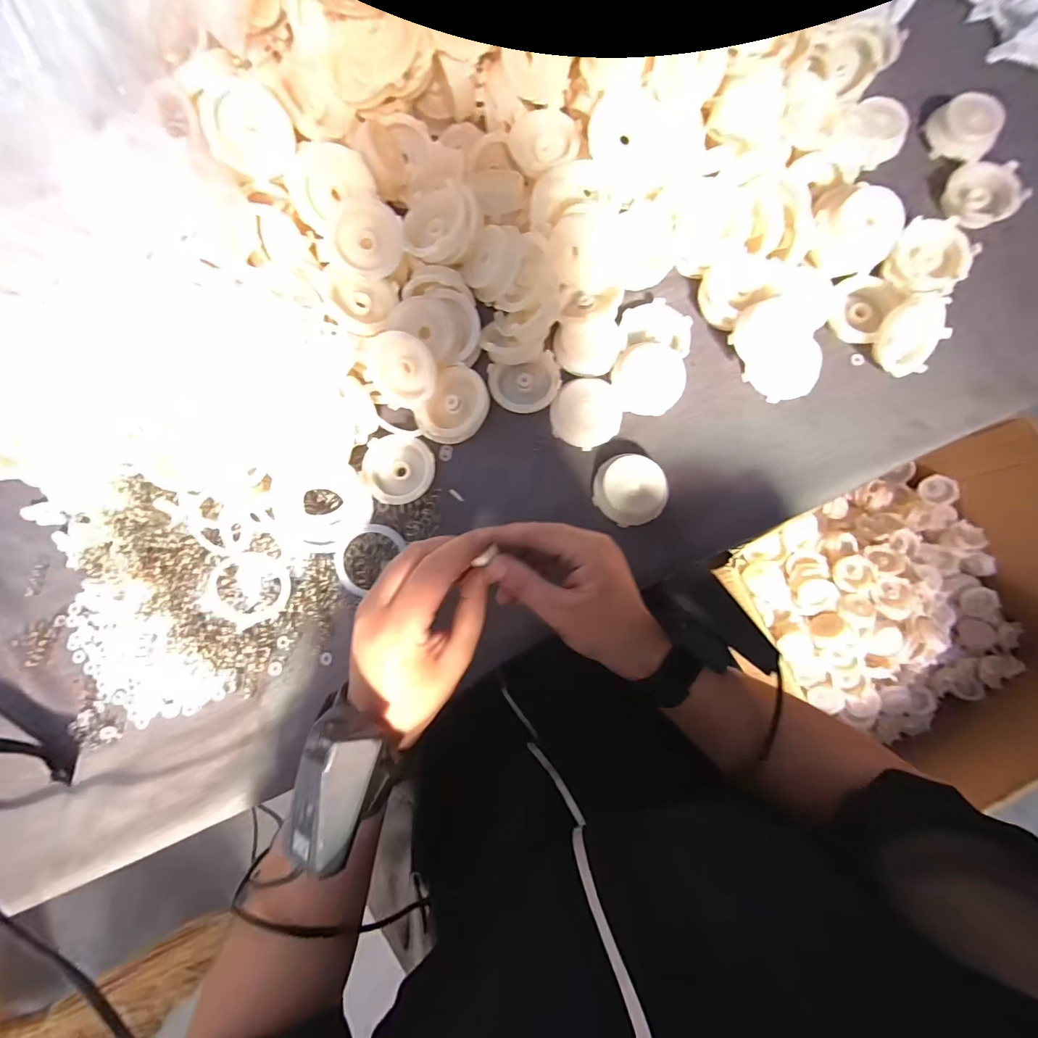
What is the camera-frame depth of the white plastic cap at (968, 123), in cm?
37.7
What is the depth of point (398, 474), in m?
0.342
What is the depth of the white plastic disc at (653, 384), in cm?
35.7
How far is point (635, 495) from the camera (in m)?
0.332
